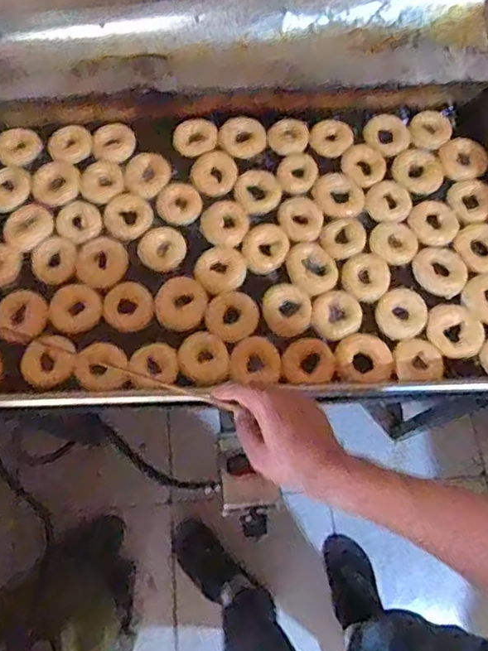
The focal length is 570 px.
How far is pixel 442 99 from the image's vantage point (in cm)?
90.9

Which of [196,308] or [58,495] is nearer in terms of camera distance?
[196,308]

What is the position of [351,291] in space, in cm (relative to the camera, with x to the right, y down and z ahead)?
(15.7, -5.4, 84.7)

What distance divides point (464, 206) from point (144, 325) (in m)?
0.522

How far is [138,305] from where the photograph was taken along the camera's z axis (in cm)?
83.9

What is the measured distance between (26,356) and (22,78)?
17.56 inches

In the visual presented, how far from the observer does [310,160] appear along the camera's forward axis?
0.897m

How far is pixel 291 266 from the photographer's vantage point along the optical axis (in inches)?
33.69

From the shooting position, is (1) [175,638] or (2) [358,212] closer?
(2) [358,212]

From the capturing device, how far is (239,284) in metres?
0.852

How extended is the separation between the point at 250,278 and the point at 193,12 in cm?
43.1

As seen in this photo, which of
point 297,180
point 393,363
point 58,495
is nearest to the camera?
point 393,363

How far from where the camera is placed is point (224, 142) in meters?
0.906

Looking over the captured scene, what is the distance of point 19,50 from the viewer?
83.7 cm

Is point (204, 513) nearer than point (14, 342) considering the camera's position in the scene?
No

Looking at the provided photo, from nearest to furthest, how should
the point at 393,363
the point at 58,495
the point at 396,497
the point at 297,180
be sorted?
the point at 396,497, the point at 393,363, the point at 297,180, the point at 58,495

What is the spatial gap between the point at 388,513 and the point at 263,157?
0.573 meters

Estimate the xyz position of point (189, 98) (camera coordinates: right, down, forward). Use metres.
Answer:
(-0.089, -0.368, 0.876)

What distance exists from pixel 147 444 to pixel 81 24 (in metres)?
1.062

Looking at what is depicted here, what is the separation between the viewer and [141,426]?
154.9 cm

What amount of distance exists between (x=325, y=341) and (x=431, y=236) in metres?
0.236

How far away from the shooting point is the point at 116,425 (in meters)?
1.545

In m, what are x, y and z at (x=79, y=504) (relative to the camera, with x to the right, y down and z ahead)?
(-0.416, 0.439, 1.499)
